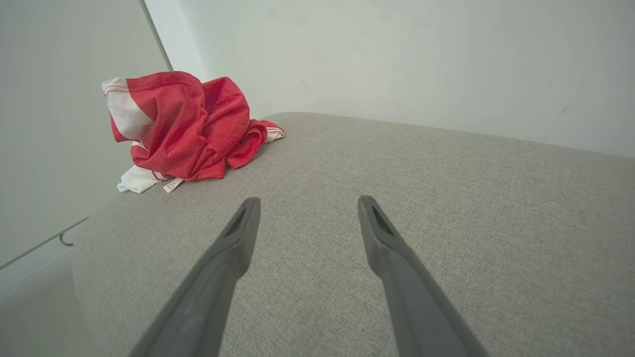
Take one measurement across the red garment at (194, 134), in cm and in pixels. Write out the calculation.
Actual size ≈ 14.0 cm
Endpoints: (189, 74), (198, 179)
Size in pixels = √((198 - 189)² + (179 - 74)²) = 105 px
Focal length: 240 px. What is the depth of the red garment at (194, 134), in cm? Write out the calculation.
Depth = focal length × actual size / size in pixels = 240 × 14.0 / 105 = 32.0 cm
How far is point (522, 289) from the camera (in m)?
0.150
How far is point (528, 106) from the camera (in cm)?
40.6
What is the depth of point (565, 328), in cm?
12.9
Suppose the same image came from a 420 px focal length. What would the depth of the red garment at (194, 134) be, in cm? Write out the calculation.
Depth = focal length × actual size / size in pixels = 420 × 14.0 / 105 = 56.0 cm
